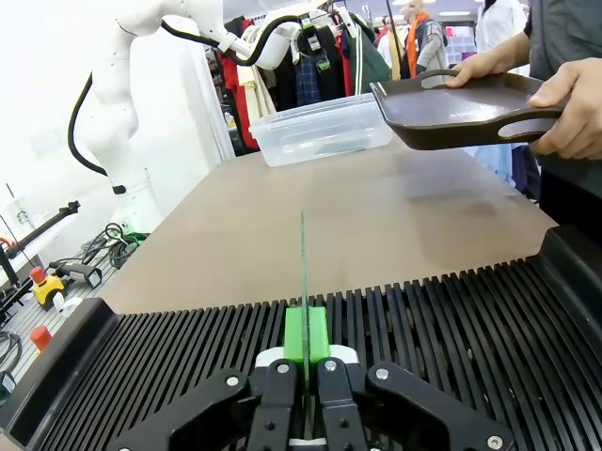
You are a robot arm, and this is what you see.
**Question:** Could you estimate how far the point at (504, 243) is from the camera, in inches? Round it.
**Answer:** 11

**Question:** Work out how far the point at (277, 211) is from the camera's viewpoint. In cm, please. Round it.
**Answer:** 51

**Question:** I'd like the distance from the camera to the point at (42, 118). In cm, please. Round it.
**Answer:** 176

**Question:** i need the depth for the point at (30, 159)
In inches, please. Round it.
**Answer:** 70

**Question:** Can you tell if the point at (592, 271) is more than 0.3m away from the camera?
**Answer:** No

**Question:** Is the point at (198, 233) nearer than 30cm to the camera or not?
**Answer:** No

